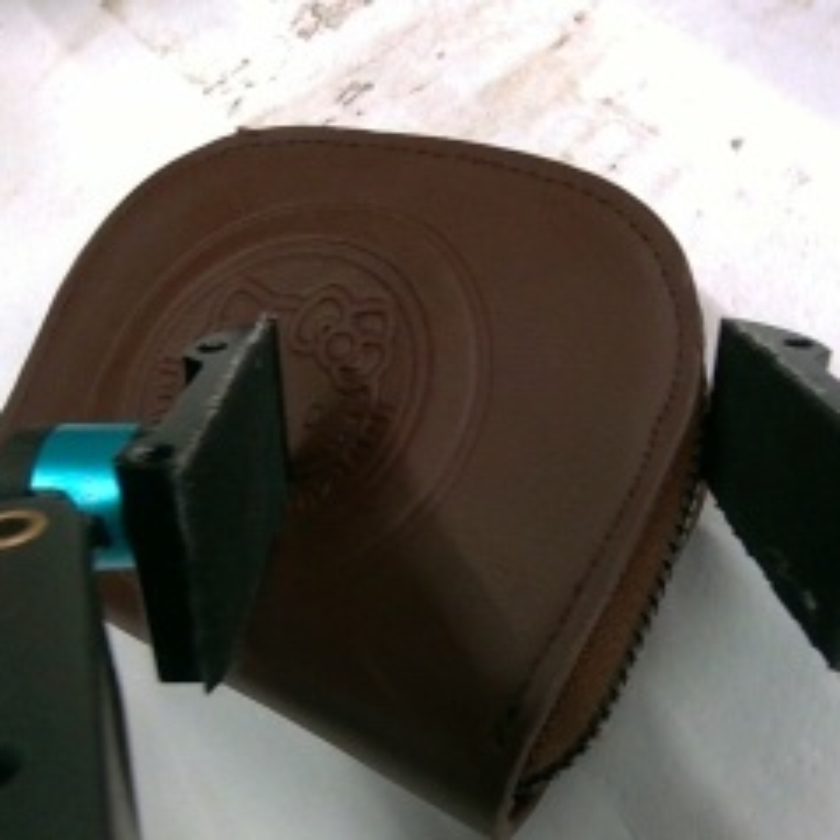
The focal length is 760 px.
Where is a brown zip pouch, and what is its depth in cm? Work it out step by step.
Pixel: (467, 274)
Endpoints: (242, 654), (534, 160)
Size in pixels = √((534 - 242)² + (654 - 160)²) = 574 px
Actual size ≈ 7.3 cm
Distance = focal length × actual size / size in pixels = 760 × 7.3 / 574 = 9.7 cm
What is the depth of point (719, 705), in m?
0.10
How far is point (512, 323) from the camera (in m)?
0.09
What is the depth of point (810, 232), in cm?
12.3
